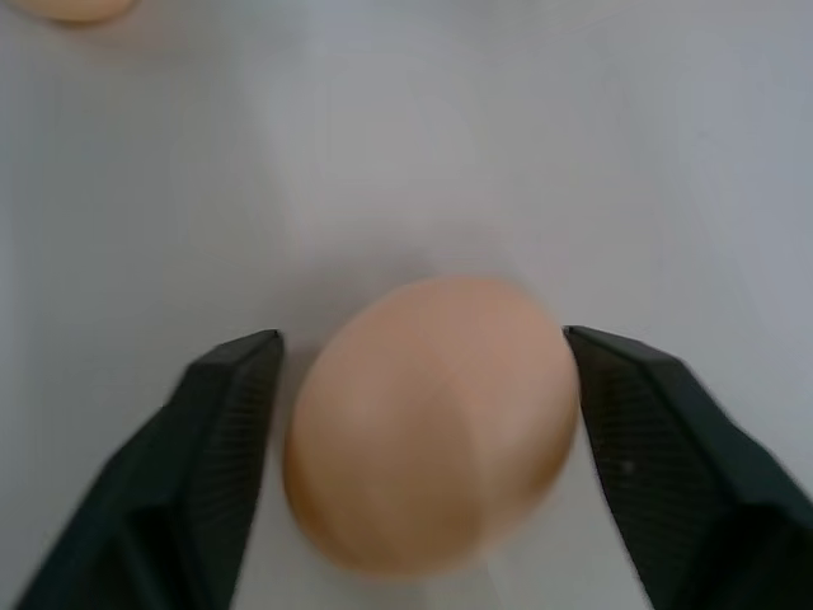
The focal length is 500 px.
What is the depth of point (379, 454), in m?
0.073
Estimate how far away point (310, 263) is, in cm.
11.0
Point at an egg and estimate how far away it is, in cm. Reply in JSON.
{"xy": [433, 422], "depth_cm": 7.4}
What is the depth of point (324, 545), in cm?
7.8
